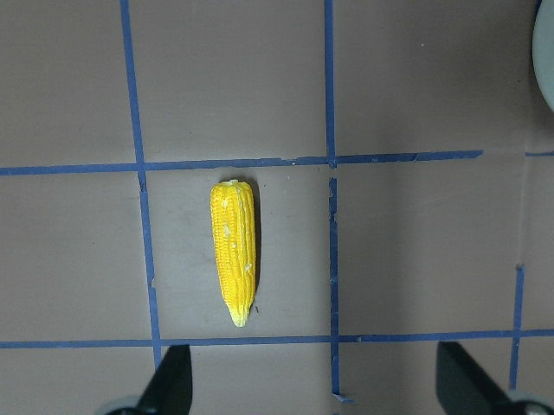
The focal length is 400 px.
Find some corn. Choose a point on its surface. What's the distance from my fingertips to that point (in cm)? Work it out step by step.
Where the fingertips would meet: pixel (310, 352), depth ≈ 16.0 cm
Corn: pixel (231, 201), depth ≈ 46.0 cm
Ahead = object depth − fingertip depth = 46.0 − 16.0 = 30.0 cm
Right of the fingertips ≈ -6.7 cm
Down from the fingertips ≈ -6.7 cm
Total distance = √(ahead² + right² + down²) = √(30.0² + (-6.7)² + (-6.7)²) = 31.5 cm
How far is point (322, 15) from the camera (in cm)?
46.7
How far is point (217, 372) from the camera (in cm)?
54.9
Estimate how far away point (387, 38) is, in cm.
47.0
